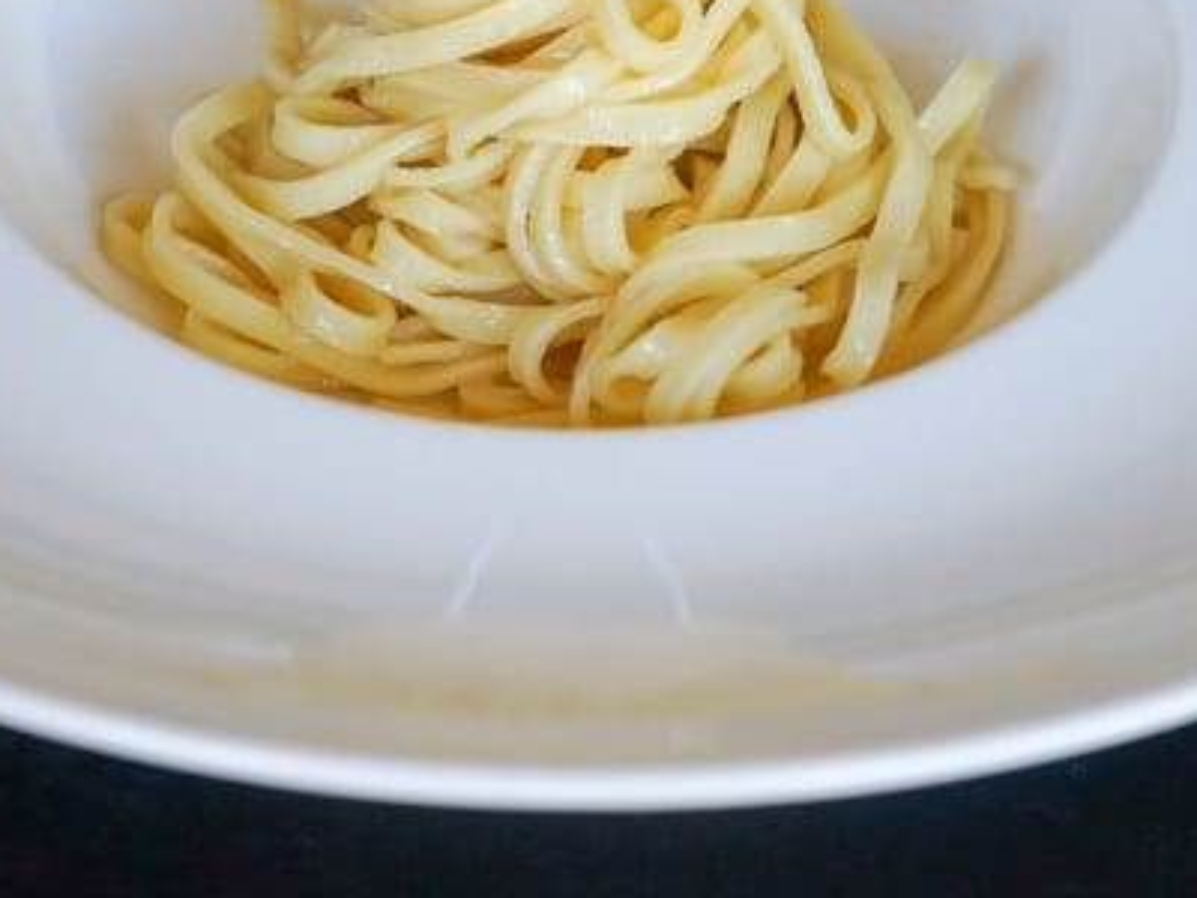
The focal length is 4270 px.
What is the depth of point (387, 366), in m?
0.487
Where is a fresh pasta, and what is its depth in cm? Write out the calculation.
Pixel: (576, 142)
Opposite edges: (109, 205), (980, 124)
Apparent span = √((980 - 109)² + (205 - 124)²) = 875 px
Actual span ≈ 10.0 cm
Distance from the camera = focal length · actual span / apparent span = 4270 · 10.0 / 875 = 48.8 cm
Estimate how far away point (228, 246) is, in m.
0.493
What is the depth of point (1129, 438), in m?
0.423
